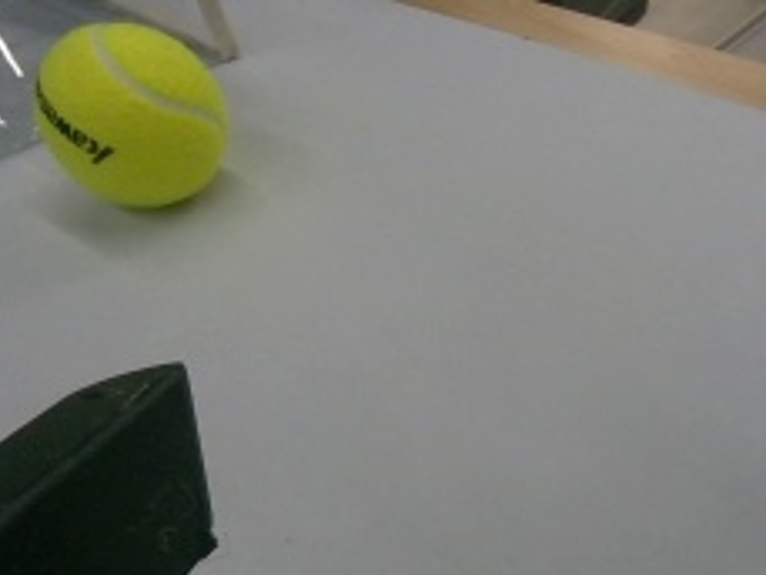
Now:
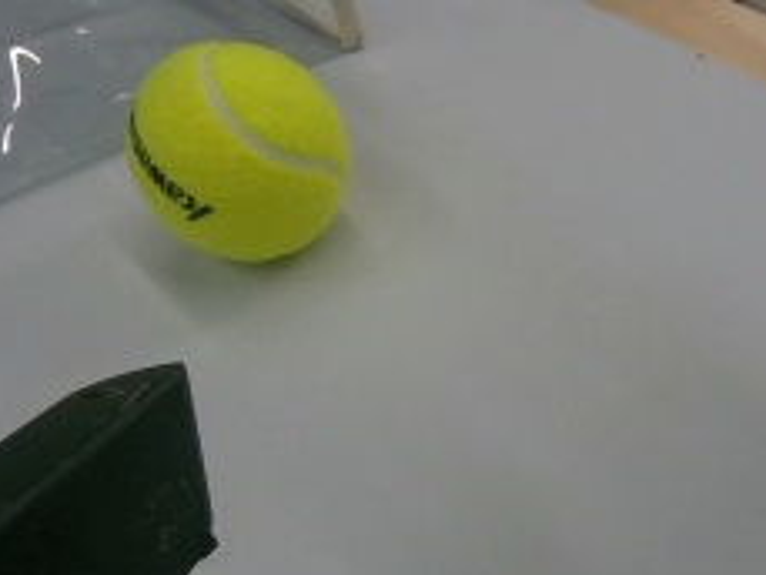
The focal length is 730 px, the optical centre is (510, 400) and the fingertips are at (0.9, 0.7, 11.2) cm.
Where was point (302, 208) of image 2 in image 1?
[190, 148]
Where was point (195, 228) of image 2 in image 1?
[100, 171]
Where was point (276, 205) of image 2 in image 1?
[167, 144]
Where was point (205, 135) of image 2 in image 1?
[101, 87]
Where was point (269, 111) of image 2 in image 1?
[153, 67]
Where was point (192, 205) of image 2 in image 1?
[95, 148]
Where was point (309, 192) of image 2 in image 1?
[194, 134]
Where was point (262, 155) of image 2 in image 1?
[150, 101]
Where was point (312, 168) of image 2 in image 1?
[194, 114]
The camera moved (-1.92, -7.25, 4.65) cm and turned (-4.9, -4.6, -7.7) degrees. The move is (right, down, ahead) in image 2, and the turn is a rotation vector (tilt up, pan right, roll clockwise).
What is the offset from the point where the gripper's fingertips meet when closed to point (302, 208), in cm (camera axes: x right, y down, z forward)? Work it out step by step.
Match in image 1: (190, 148)
Lens distortion: small
Without the rotation = (190, 148) rotated by (4.9, 4.6, 7.7) degrees = (288, 47)
Disparity in y = 47 - 208 = -161 px
Pixels from centre = 47 - 400 = -353 px
Depth = (focal length * move down - pixels from centre * move ahead) / disparity = (730 * (-7.25) - (-353) * 4.65) / (-161) = (-5292.5 - (-1641.45)) / (-161) = -3651.05 / (-161) = 22.7 cm
Right of the camera = (x - centre x) * depth / focal length = (302 - 510) * 22.7 / 730 = -6.5 cm
Down from the camera = (y - centre y) * depth / focal length = (208 - 400) * 22.7 / 730 = -6.0 cm
From the fingertips = (right, down, depth) - fingertips = (-6.5, -6.0, 22.7) - (0.9, 0.7, 11.2) = (-7.4, -6.7, 11.5) cm
Is that point where the fingertips would close? no
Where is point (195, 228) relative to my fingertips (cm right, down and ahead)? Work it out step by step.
Match in image 1: (100, 171)
Lens distortion: small
Without the rotation = (100, 171) rotated by (4.9, 4.6, 7.7) degrees = (199, 62)
Disparity in y = 62 - 228 = -166 px
Pixels from centre = 62 - 400 = -338 px
Depth = (focal length * move down - pixels from centre * move ahead) / disparity = (730 * (-7.25) - (-338) * 4.65) / (-166) = (-5292.5 - (-1571.7)) / (-166) = -3720.8 / (-166) = 22.4 cm
Right of the camera = (x - centre x) * depth / focal length = (195 - 510) * 22.4 / 730 = -9.7 cm
Down from the camera = (y - centre y) * depth / focal length = (228 - 400) * 22.4 / 730 = -5.3 cm
From the fingertips = (right, down, depth) - fingertips = (-9.7, -5.3, 22.4) - (0.9, 0.7, 11.2) = (-10.6, -6.0, 11.2) cm
Is that point where the fingertips would close? no
